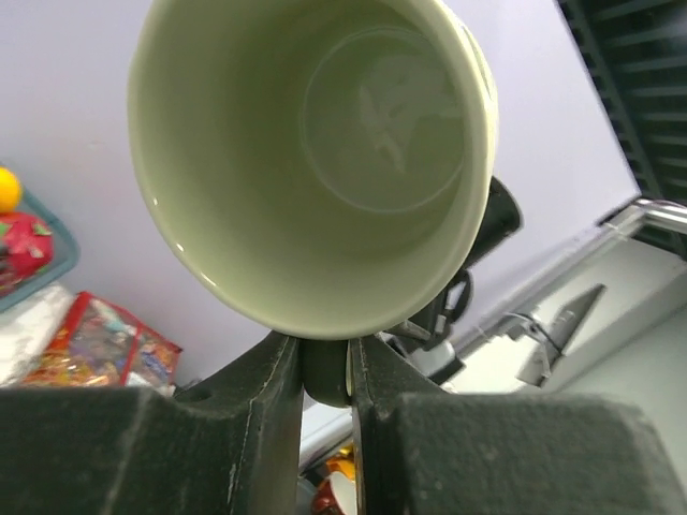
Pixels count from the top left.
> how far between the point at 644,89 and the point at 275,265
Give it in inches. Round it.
107
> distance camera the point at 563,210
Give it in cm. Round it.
82
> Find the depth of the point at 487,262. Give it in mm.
832
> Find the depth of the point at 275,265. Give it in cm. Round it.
14
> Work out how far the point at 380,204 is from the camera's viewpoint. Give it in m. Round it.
0.17
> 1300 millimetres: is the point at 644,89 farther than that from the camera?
Yes
